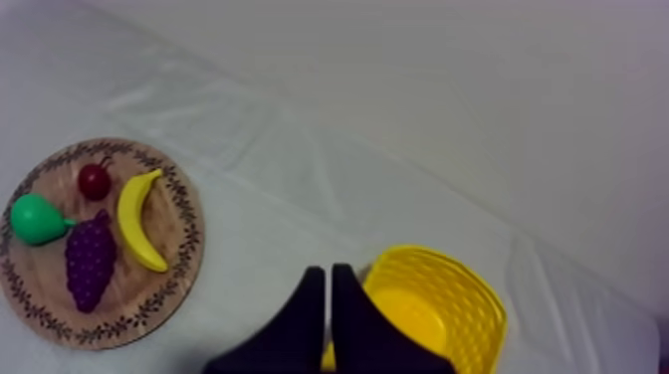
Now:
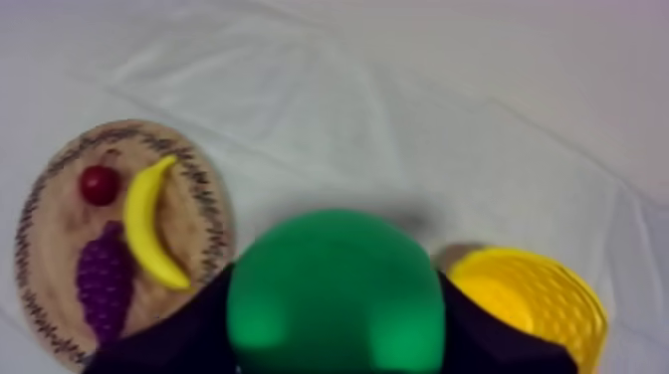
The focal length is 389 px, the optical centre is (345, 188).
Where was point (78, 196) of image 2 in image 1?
[72, 189]
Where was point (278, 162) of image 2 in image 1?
[244, 189]
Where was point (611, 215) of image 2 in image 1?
[510, 255]
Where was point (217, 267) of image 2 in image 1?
[190, 258]
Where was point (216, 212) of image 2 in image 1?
[193, 217]
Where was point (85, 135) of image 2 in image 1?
[82, 144]
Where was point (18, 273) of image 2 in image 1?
[1, 243]
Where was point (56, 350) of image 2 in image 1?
[27, 315]
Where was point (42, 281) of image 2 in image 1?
[23, 254]
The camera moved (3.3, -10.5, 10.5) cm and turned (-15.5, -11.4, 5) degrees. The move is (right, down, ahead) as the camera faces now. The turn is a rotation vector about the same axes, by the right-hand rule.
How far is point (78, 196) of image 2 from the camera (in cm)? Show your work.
Same point in image 1: (72, 189)
Lens distortion: too large to triangulate
Estimated depth ≈ 38.9 cm
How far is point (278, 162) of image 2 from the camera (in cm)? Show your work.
Same point in image 1: (244, 189)
Lens distortion: small
With the camera's turn undone = (244, 189) rotated by (15.5, 11.4, -5) degrees = (318, 88)
Parallax in y = 88 - 162 = -74 px
Pixels from centre = 88 - 188 = -100 px
Depth = (focal length * move down - pixels from centre * move ahead) / parallax = (389 * (-10.5) - (-100) * 10.5) / (-74) = (-4084.5 - (-1050)) / (-74) = -3034.5 / (-74) = 41.0 cm
